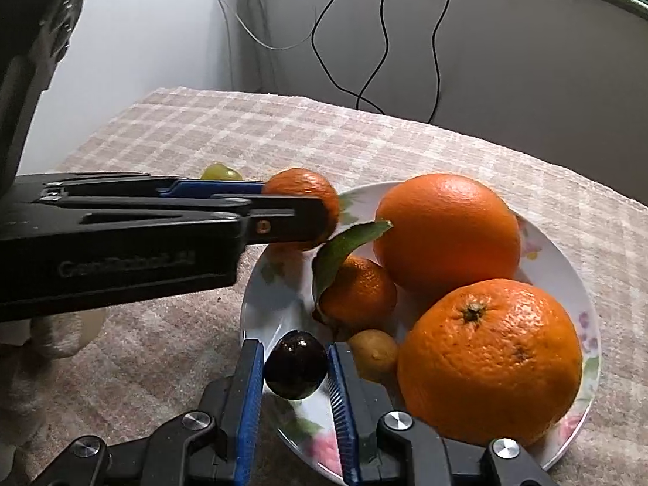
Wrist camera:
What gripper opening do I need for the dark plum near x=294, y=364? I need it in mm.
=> 21
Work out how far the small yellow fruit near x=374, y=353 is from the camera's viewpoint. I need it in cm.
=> 14.1
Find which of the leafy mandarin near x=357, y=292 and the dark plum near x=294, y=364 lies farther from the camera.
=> leafy mandarin
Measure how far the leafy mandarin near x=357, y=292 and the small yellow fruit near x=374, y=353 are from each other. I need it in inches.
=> 1.1
